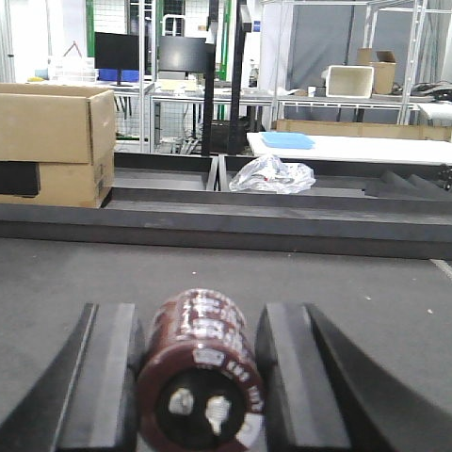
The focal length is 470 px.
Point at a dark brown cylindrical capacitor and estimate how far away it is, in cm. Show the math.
Location: (201, 378)
Opposite edges: (140, 370), (257, 370)
Span in the image = 257 − 140 = 117 px
Real span ≈ 2.5 cm
Distance from the camera = focal length × real span / span in the image = 470 × 2.5 / 117 = 10.0 cm
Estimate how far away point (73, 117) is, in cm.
91.4
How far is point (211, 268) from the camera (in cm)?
86.4
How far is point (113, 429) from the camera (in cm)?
7.6
